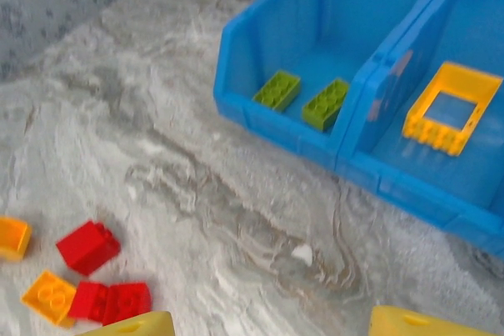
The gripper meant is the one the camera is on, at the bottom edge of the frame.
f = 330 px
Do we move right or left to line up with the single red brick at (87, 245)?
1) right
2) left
2)
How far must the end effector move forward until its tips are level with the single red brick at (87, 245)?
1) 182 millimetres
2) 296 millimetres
1)
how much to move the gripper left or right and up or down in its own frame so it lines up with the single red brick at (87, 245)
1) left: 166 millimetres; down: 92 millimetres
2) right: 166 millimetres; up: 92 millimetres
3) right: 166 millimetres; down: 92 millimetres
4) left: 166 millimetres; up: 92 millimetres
1)
